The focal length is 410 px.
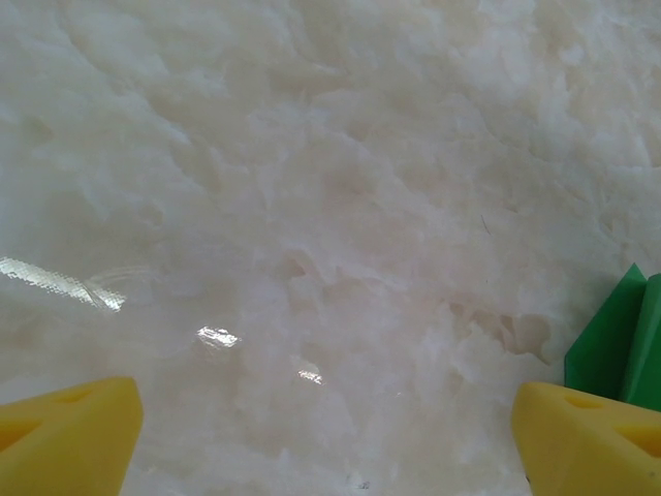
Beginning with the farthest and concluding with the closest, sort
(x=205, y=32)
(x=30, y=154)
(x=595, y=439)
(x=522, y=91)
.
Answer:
(x=522, y=91)
(x=205, y=32)
(x=30, y=154)
(x=595, y=439)

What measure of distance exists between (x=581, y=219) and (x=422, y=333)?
148mm

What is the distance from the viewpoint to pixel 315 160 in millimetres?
208

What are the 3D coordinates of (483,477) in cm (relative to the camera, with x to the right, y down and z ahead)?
(8.8, 12.4, 22.0)

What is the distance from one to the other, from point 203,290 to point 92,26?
12.7 cm

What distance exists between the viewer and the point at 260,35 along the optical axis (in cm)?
20.6

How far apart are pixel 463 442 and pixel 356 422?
0.215 ft

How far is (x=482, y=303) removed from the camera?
23.4 centimetres

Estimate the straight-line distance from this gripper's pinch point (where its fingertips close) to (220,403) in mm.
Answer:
101

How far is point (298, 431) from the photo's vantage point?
0.616ft

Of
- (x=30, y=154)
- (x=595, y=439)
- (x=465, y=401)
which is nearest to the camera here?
(x=595, y=439)

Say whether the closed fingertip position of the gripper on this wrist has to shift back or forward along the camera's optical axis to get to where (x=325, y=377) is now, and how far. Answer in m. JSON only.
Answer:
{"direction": "forward", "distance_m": 0.102}

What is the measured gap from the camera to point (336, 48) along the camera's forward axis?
0.723 ft

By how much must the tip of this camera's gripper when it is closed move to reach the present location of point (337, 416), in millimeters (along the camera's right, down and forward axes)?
(6, 45, 101)

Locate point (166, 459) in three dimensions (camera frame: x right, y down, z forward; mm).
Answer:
(-65, 86, 167)

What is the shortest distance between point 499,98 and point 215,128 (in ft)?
0.59

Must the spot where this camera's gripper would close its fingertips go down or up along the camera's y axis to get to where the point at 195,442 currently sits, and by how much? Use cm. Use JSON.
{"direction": "down", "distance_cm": 4.7}

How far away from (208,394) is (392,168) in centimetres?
14.7

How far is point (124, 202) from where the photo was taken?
174 mm

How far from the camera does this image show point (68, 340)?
160mm

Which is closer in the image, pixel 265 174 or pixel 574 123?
pixel 265 174

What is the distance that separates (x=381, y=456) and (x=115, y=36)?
0.23 meters

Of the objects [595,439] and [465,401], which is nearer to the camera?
[595,439]

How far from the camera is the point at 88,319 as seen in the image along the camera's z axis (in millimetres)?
164

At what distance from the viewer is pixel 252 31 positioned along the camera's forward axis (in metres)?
0.20

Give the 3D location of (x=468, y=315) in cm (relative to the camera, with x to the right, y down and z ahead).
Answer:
(8.2, 3.6, 22.9)

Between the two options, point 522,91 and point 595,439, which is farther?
point 522,91
